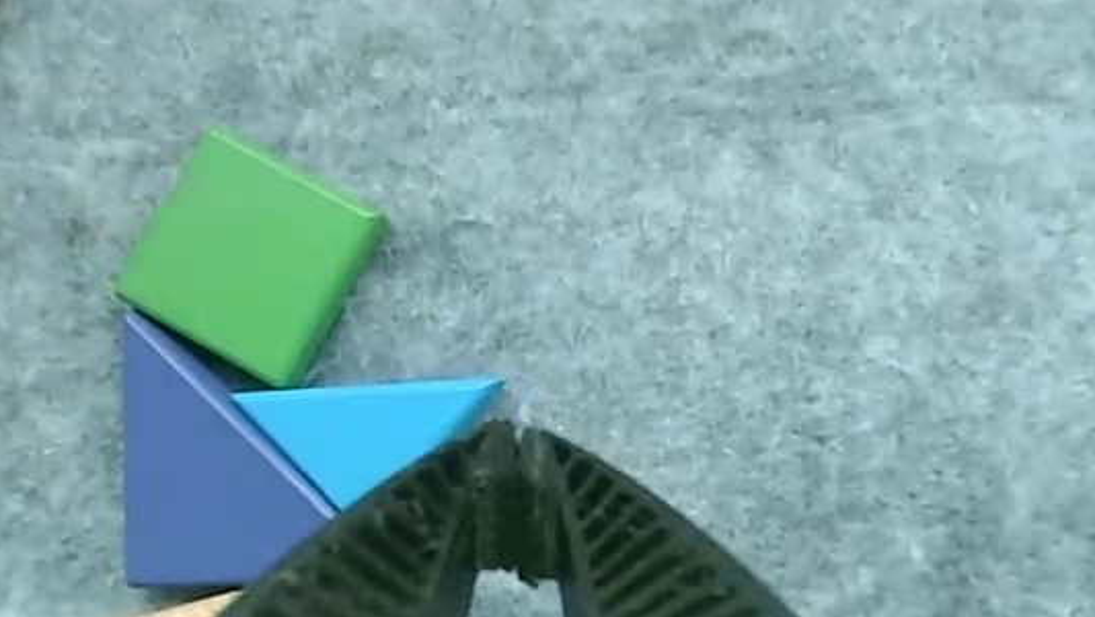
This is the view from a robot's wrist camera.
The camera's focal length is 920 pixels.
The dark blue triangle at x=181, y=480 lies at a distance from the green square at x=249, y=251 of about 40mm.
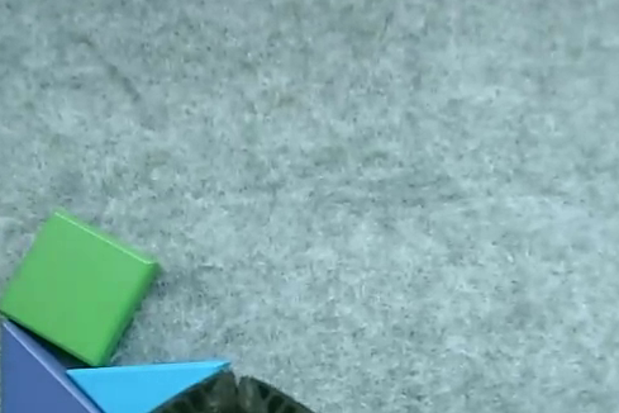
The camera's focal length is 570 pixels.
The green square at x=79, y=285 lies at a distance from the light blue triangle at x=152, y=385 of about 36mm.
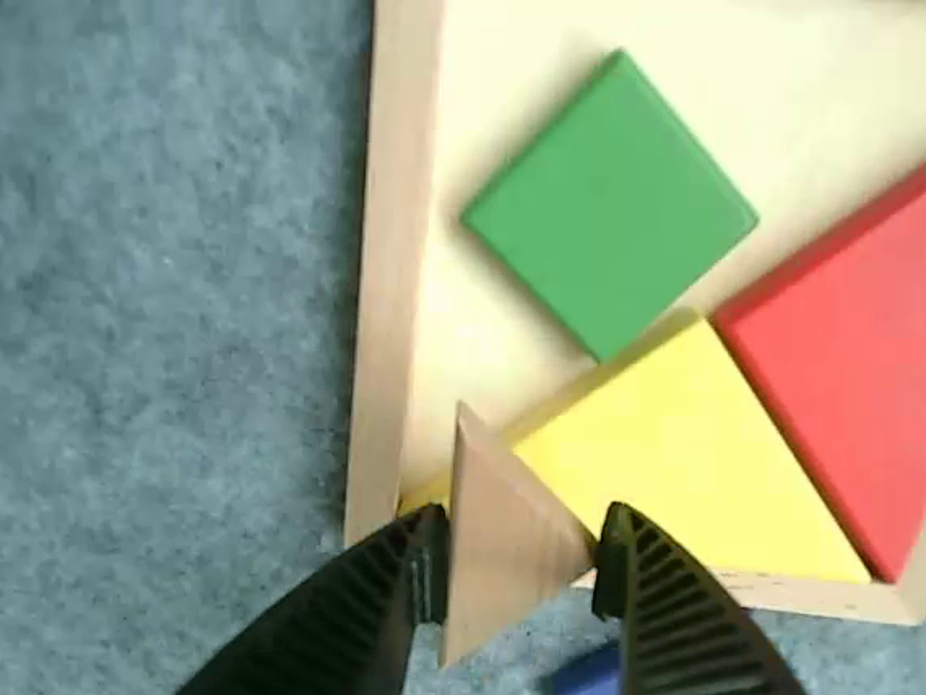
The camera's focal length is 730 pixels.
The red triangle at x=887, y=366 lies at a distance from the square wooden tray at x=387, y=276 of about 88mm.
